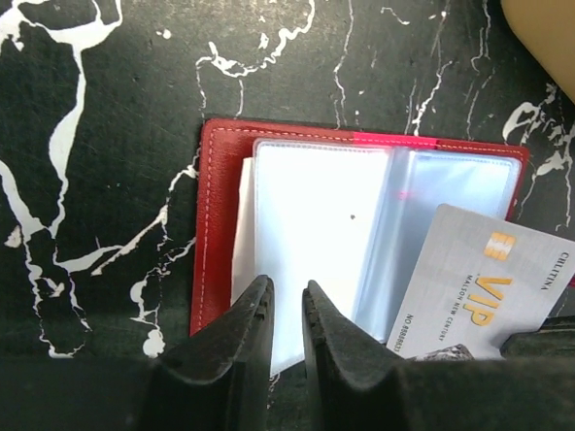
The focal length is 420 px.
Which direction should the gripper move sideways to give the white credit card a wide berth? Left.
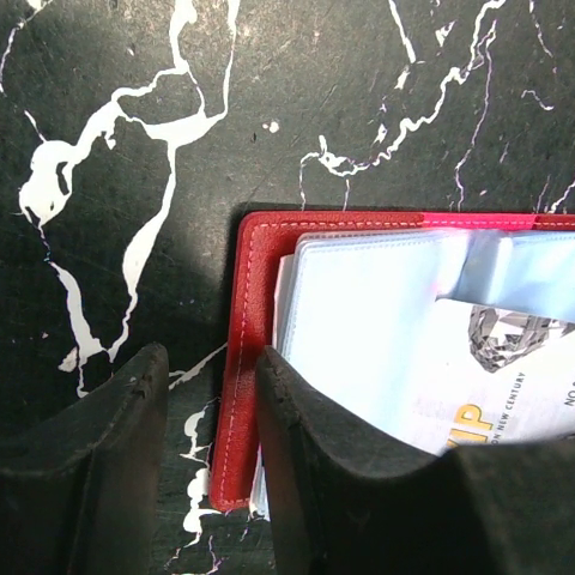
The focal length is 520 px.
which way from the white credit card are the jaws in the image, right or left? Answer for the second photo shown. Left.
